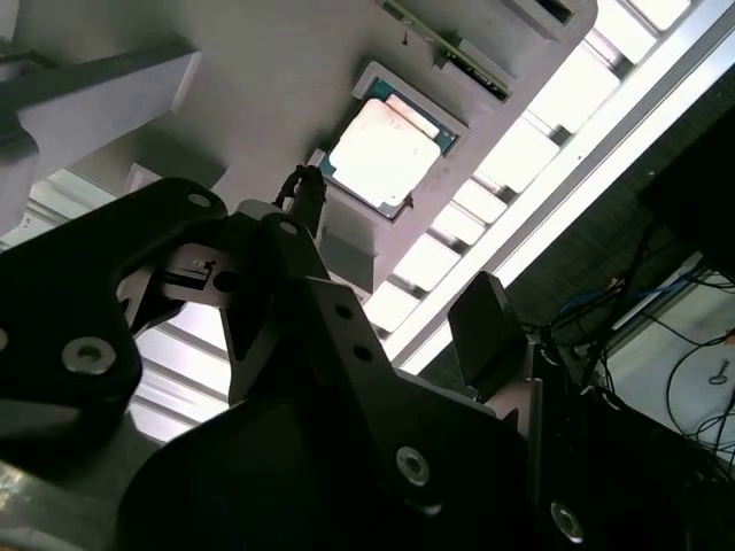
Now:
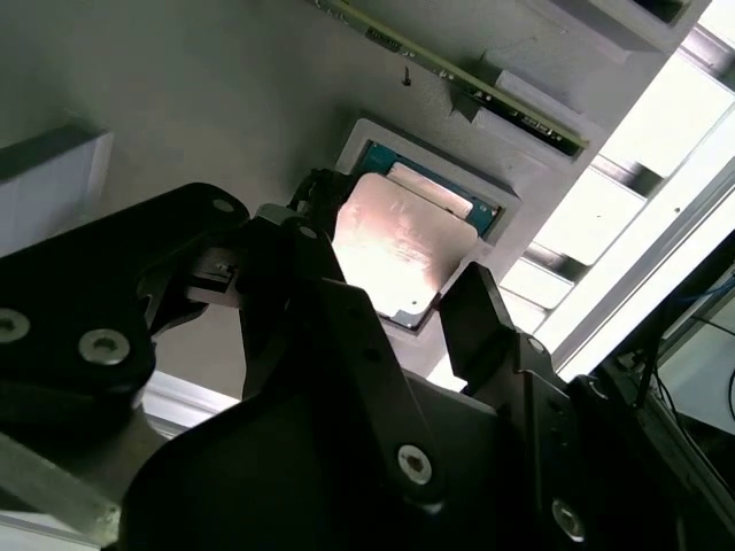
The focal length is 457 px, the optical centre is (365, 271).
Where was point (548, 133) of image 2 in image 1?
[488, 83]
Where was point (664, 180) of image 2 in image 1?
[572, 135]
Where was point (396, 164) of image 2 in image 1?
[392, 95]
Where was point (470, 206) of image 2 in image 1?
[437, 130]
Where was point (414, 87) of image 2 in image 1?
[409, 46]
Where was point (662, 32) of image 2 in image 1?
[559, 28]
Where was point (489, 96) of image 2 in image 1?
[454, 55]
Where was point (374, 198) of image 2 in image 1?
[375, 116]
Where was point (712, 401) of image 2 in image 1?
[652, 394]
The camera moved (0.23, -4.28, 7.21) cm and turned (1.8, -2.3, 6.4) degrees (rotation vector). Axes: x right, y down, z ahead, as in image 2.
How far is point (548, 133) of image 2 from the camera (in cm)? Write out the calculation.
Match in image 1: (488, 83)
Lens distortion: small
Corrected for the turn = (488, 83) rotated by (-1.8, 2.3, -6.4) degrees = (485, 84)
Disparity in x = 485 - 548 = -63 px
Pixels from centre = 485 - 365 = 120 px
Depth = (focal length × move right - pixels from centre × move ahead) / disparity = (457 × 0.23 - 120 × 7.21) / (-63) = (105.11 - 865.2) / (-63) = -760.09 / (-63) = 12.1 cm
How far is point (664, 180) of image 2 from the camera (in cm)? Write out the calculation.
Match in image 1: (572, 135)
Lens distortion: small
Corrected for the turn = (572, 135) rotated by (-1.8, 2.3, -6.4) degrees = (576, 125)
Disparity in x = 576 - 664 = -88 px
Pixels from centre = 576 - 365 = 211 px
Depth = (focal length × move right - pixels from centre × move ahead) / disparity = (457 × 0.23 - 211 × 7.21) / (-88) = (105.11 - 1521.31) / (-88) = -1416.2 / (-88) = 16.1 cm
